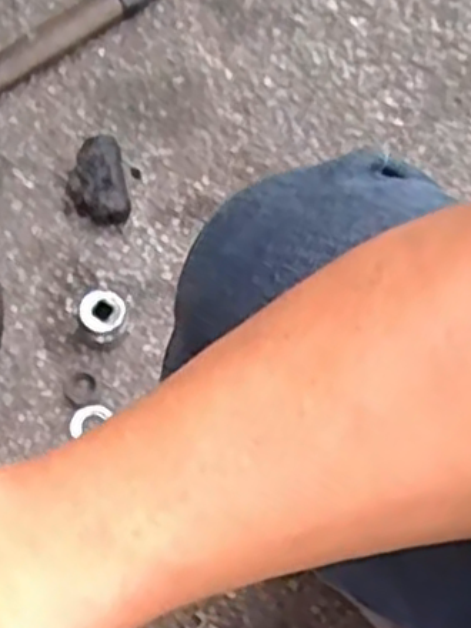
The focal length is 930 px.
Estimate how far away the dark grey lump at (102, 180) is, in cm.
77.1
